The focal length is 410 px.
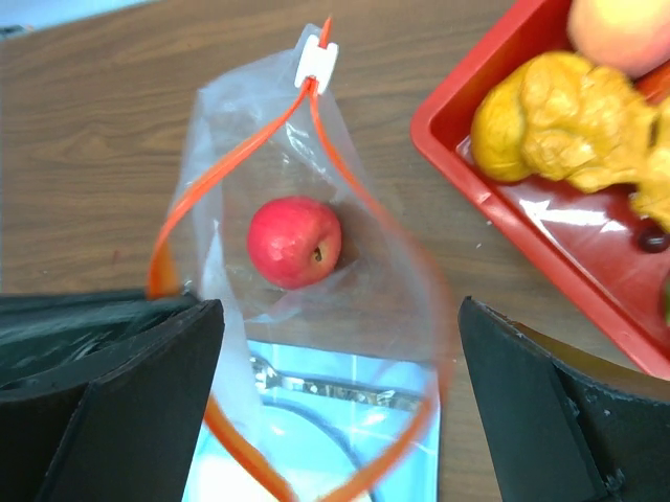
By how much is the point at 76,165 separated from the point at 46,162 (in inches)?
2.37

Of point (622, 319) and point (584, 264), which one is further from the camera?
point (584, 264)

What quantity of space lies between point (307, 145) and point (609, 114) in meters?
0.243

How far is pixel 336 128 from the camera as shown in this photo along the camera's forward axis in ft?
1.236

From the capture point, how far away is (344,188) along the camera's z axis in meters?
0.375

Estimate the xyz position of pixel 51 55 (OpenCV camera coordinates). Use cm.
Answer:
(-37.6, -26.0, 52.4)

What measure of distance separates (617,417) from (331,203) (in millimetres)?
331

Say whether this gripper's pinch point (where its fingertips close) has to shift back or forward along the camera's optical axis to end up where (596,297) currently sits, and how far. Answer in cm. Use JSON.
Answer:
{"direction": "forward", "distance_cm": 8.6}

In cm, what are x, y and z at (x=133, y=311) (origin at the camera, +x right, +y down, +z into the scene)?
(-7.1, 1.8, 13.8)

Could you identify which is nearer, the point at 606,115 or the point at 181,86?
the point at 606,115

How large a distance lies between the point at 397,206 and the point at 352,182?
0.047 meters

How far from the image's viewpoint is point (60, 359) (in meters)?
0.130

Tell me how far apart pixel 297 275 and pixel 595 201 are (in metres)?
0.229

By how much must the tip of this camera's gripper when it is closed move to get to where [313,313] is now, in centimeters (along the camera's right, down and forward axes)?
(-2.7, 3.5, 24.2)

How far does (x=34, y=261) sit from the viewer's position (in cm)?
55.1

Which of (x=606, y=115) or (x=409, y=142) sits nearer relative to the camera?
(x=606, y=115)

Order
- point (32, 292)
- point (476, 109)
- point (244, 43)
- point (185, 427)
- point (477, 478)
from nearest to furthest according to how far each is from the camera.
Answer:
1. point (185, 427)
2. point (476, 109)
3. point (477, 478)
4. point (244, 43)
5. point (32, 292)

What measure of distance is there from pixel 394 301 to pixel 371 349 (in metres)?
0.049

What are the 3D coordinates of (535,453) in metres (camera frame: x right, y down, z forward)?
(0.043, 0.044, 0.091)

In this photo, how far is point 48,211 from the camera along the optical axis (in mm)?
536

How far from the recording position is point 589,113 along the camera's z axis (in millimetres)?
234

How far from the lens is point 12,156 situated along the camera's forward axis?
0.563 meters

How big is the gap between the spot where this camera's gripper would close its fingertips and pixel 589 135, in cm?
19.2

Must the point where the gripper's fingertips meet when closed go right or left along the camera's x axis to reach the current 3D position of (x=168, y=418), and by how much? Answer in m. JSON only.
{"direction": "left", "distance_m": 0.043}

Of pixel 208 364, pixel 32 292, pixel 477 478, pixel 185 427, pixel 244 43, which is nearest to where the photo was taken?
pixel 185 427

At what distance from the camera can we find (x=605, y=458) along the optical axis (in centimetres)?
6.6

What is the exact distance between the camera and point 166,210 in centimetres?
45.7
